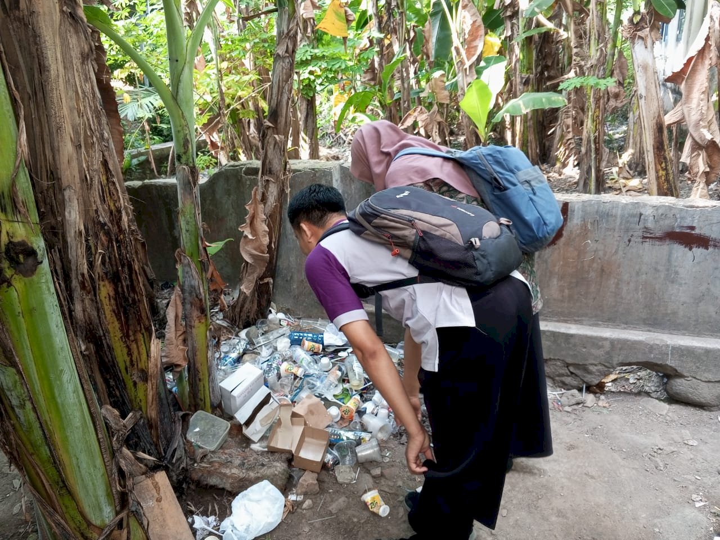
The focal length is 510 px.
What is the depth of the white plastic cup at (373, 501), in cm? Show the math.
Edges: (367, 492), (384, 517)
Physical span ≈ 13.0 cm
Span in the image = √((384 - 367)² + (517 - 492)²) = 30 px
Distance from the camera = focal length · physical span / span in the image = 510 · 13.0 / 30 = 221.0 cm
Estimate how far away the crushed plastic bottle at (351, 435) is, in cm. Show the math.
Edges: (329, 436), (371, 436)
Physical span ≈ 20.6 cm
Span in the image = 371 - 329 = 42 px
Distance from the camera = focal length · physical span / span in the image = 510 · 20.6 / 42 = 250.1 cm
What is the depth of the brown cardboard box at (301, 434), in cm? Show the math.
Edges: (273, 424), (325, 456)
Physical span ≈ 28.1 cm
Span in the image = √((325 - 273)² + (456 - 424)²) = 61 px
Distance from the camera = focal length · physical span / span in the image = 510 · 28.1 / 61 = 234.9 cm
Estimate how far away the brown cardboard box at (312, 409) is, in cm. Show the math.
Edges: (301, 400), (327, 426)
Physical span ≈ 18.1 cm
Span in the image = √((327 - 301)² + (426 - 400)²) = 37 px
Distance from the camera = focal length · physical span / span in the image = 510 · 18.1 / 37 = 249.5 cm
